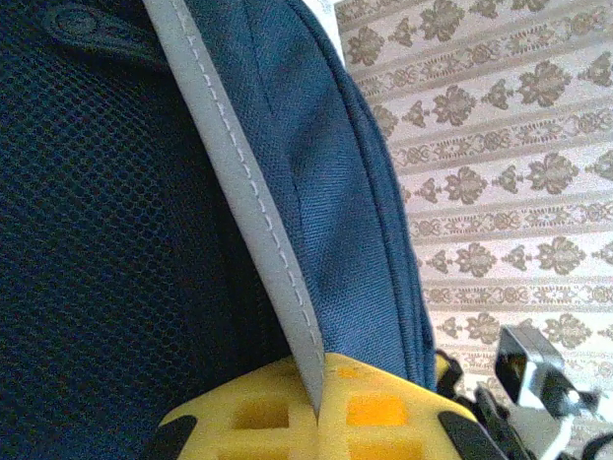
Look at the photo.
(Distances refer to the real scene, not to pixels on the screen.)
distance from the point at (579, 322) to the point at (443, 266): 24.2cm
distance camera to the point at (587, 311): 64.4cm
the point at (154, 189) distance to camera: 8.3cm
depth reading for the point at (160, 215): 8.3cm
the point at (579, 322) depth from viewpoint: 65.4cm
the point at (428, 403) depth estimate: 6.7cm
